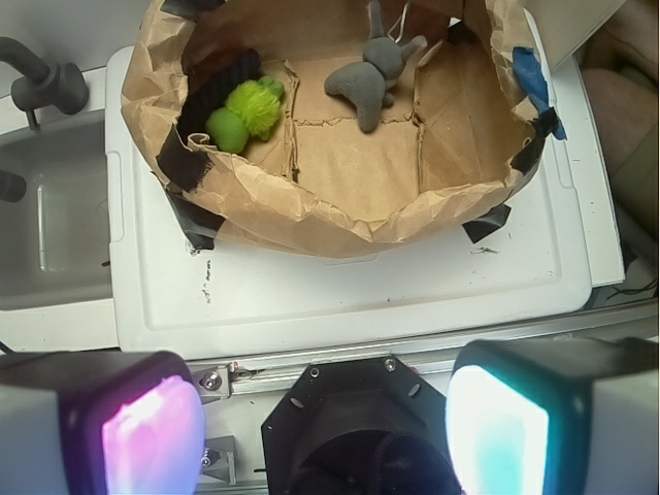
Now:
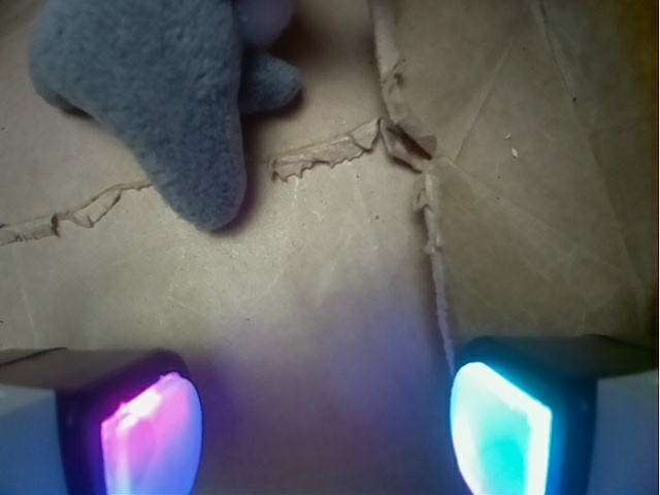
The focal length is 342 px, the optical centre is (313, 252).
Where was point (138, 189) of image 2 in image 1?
[346, 118]
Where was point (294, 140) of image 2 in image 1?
[389, 114]
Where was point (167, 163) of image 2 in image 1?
[366, 110]
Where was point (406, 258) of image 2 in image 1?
[413, 148]
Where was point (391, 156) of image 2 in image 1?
[413, 122]
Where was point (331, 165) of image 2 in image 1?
[397, 122]
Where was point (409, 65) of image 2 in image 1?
[421, 100]
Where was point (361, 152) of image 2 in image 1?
[406, 120]
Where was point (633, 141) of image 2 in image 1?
[485, 129]
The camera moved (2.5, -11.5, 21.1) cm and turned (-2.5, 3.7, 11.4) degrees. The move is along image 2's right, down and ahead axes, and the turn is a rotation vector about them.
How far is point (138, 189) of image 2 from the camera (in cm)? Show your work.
In image 1: (346, 118)
Lens distortion: small
Corrected for the turn = (346, 118) rotated by (2.5, -3.7, -11.4) degrees = (295, 99)
Shift in x = 295 - 138 = 157 px
Pixels from centre = 295 - 313 = -18 px
Depth = (focal length * move right - pixels from centre * move ahead) / shift = (342 * 2.5 - (-18) * 21.1) / 157 = (855 - (-379.8)) / 157 = 1234.8 / 157 = 7.9 cm
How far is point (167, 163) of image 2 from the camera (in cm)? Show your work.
In image 1: (366, 110)
Lens distortion: small
Corrected for the turn = (366, 110) rotated by (2.5, -3.7, -11.4) degrees = (314, 87)
Shift in x = 314 - 167 = 147 px
Pixels from centre = 314 - 313 = 1 px
Depth = (focal length * move right - pixels from centre * move ahead) / shift = (342 * 2.5 - 1 * 21.1) / 147 = (855 - 21.1) / 147 = 833.9 / 147 = 5.7 cm
